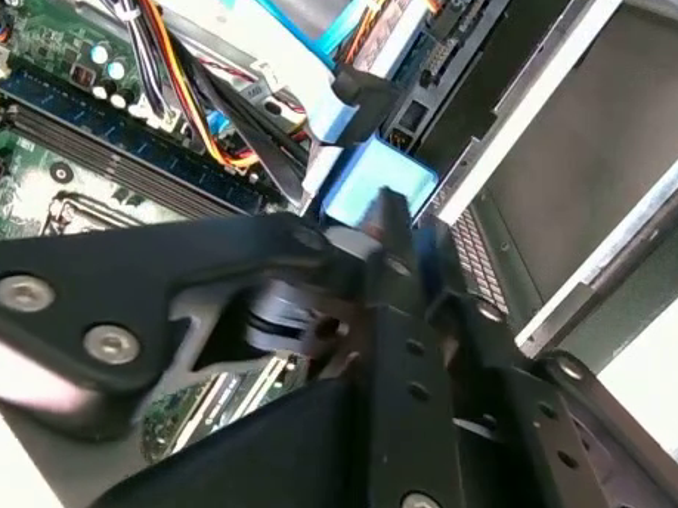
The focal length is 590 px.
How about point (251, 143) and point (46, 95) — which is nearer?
point (251, 143)

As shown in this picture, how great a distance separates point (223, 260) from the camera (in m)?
0.10

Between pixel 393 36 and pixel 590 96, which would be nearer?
pixel 393 36

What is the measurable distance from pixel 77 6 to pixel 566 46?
235mm

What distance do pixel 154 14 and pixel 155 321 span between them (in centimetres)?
18.8

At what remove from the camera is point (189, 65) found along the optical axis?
239 mm

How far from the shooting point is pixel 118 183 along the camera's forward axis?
0.31 m

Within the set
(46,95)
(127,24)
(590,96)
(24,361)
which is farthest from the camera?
(46,95)

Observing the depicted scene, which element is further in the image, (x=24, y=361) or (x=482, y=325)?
(x=482, y=325)

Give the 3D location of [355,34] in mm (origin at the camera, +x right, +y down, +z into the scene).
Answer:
(6, -83, 225)

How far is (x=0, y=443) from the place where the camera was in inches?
2.63

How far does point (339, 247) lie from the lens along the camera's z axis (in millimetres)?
118

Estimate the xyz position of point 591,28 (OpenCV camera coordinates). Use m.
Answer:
(0.064, -0.057, 0.146)

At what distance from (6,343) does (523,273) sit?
0.20 m

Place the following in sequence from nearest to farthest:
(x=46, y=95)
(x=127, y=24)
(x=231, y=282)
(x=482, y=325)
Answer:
(x=231, y=282) → (x=482, y=325) → (x=127, y=24) → (x=46, y=95)

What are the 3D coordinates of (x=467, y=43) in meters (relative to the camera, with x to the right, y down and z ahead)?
(0.033, -0.054, 0.150)

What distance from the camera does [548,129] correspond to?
274mm

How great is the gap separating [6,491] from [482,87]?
137mm

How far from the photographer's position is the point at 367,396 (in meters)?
0.08

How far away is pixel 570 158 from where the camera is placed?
241 millimetres

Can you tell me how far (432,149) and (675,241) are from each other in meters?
0.07

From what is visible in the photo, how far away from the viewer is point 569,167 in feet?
0.79

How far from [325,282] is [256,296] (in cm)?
1.3
